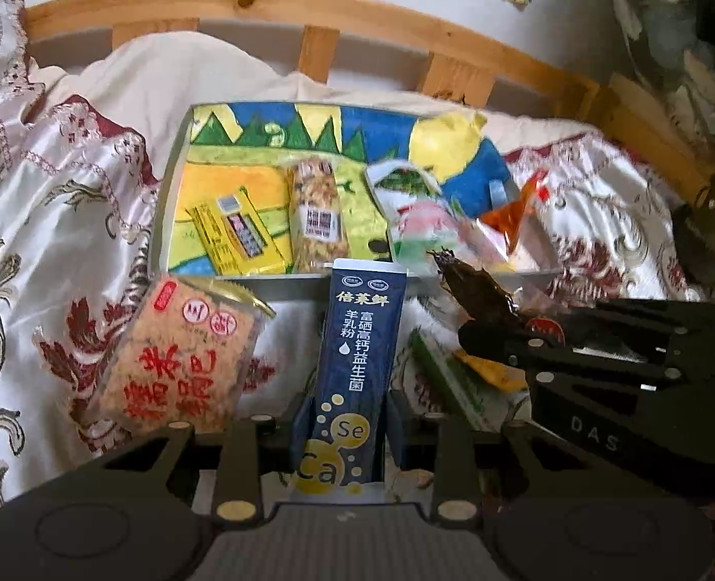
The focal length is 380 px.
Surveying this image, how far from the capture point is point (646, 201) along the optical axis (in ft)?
1.222

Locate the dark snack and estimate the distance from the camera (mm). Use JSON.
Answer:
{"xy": [467, 283], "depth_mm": 191}

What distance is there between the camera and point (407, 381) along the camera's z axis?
0.840 feet

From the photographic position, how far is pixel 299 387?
232mm

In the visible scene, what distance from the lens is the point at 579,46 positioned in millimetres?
526

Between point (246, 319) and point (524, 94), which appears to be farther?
point (524, 94)

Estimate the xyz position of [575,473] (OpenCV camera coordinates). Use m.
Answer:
(0.046, 0.037, 0.062)

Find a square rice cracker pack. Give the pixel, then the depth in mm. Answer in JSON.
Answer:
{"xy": [183, 359], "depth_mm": 195}

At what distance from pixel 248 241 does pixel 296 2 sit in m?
0.346

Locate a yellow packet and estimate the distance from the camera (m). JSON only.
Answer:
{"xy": [236, 232], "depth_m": 0.288}

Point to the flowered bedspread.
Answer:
[15, 212]

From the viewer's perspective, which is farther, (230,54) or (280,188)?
(230,54)

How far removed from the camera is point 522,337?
0.155m

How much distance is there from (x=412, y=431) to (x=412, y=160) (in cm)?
37.6

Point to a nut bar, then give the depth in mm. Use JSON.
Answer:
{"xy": [317, 212], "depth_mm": 291}

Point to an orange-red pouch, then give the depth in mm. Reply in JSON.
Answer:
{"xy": [513, 212], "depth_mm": 334}

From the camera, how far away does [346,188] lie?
1.203ft

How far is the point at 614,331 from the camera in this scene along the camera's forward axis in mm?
148

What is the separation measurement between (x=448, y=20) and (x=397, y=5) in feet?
0.296

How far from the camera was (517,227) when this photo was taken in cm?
32.7

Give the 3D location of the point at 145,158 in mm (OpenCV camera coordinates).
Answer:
(-208, -133, 313)

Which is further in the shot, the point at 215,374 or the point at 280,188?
the point at 280,188

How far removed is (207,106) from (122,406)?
0.337m
